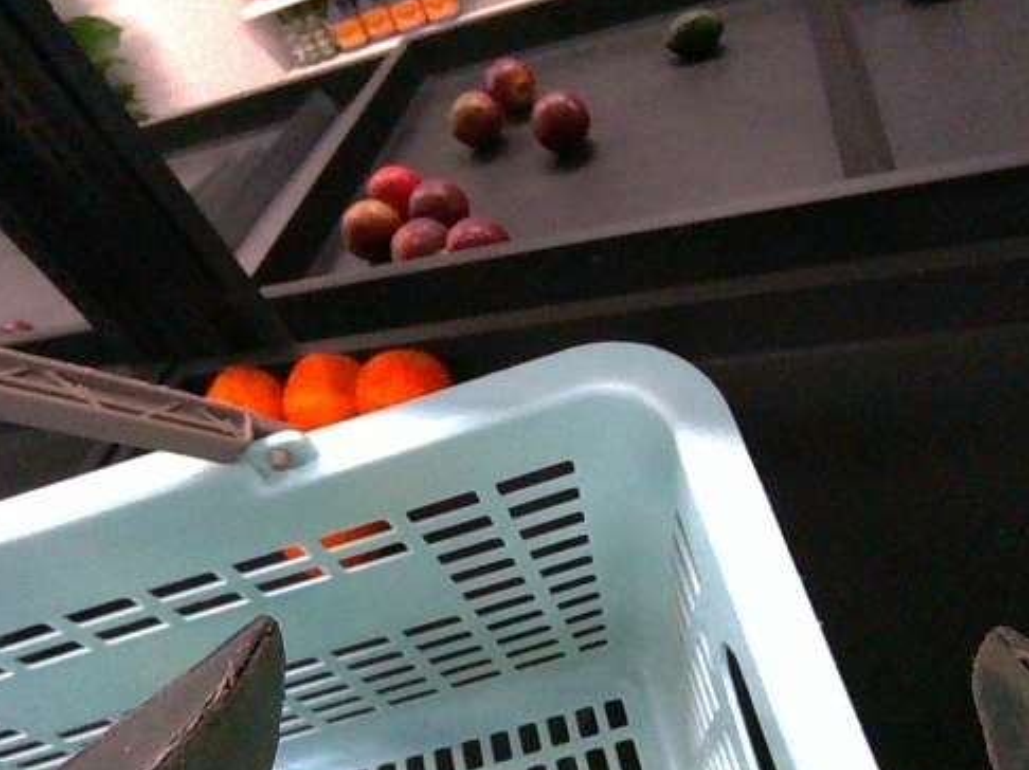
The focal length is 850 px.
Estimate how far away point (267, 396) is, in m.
0.845
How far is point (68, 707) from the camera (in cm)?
32.5
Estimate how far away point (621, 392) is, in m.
0.245
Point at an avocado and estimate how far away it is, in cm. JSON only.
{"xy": [695, 32], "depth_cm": 117.2}
